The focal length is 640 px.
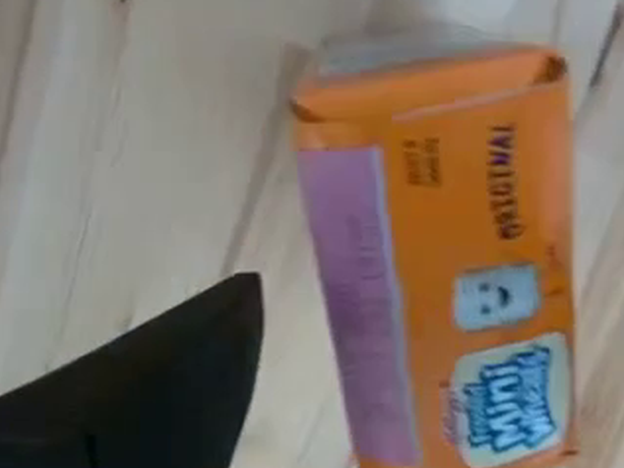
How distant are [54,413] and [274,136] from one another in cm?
14.9

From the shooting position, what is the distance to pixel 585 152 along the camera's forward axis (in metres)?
0.207

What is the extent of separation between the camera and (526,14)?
0.194 meters

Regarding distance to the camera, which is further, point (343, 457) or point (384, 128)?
point (343, 457)

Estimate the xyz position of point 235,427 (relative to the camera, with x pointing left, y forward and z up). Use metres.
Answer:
(0.011, 0.096, -0.028)

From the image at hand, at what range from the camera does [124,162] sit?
208mm

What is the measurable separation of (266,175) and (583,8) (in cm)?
11.7

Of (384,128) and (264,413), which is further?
(264,413)

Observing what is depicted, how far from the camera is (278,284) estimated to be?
22.1 centimetres

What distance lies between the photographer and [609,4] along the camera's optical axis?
19.2 centimetres

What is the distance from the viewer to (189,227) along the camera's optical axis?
0.214 meters

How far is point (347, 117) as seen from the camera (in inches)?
3.09

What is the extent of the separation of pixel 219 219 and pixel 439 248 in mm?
139

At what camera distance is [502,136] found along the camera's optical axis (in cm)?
8.0

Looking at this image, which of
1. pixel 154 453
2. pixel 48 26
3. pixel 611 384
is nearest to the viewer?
pixel 154 453

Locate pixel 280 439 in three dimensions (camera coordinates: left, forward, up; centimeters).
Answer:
(1.0, 23.8, -7.4)

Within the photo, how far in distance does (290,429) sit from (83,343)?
0.077 meters

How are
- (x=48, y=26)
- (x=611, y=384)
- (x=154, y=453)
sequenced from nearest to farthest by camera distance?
(x=154, y=453)
(x=48, y=26)
(x=611, y=384)

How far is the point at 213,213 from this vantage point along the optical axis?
21.3cm

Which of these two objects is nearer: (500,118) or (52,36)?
(500,118)

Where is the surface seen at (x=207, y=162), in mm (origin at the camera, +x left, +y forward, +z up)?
(32, 208, 23)

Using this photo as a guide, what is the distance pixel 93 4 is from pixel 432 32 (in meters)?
0.102
